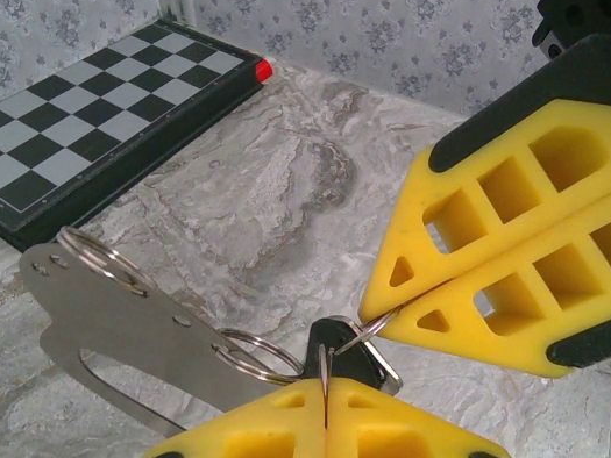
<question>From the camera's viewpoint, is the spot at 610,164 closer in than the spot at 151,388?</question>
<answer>Yes</answer>
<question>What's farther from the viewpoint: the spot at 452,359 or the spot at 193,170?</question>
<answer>The spot at 193,170</answer>
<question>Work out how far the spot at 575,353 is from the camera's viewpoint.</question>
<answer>84 mm</answer>
